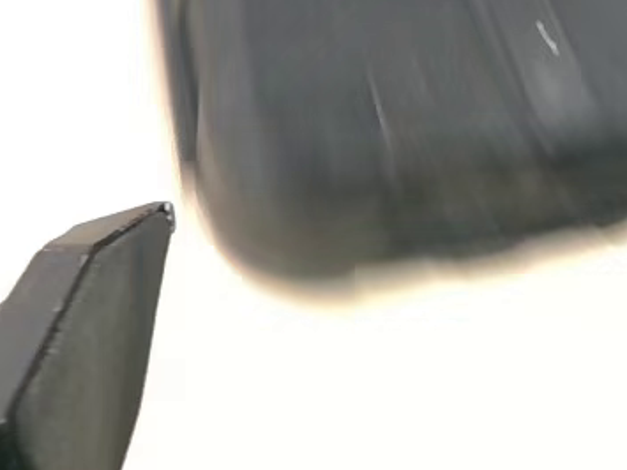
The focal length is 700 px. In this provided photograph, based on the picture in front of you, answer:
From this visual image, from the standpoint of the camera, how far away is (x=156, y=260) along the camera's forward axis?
101mm

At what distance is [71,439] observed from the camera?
7.1cm

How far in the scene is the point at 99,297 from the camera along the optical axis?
0.078 metres

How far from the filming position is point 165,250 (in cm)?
10.6

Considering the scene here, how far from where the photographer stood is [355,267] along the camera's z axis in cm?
18.3

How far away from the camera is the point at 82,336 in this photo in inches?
2.89

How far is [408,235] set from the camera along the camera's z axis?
179mm

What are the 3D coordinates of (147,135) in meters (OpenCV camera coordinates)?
(-0.045, -0.028, 0.193)

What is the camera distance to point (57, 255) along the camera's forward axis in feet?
0.257

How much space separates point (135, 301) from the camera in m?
0.091

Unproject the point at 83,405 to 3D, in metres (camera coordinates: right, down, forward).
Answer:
(-0.023, 0.017, 0.074)

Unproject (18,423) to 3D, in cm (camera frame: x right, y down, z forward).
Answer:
(-2.5, 1.6, 6.3)
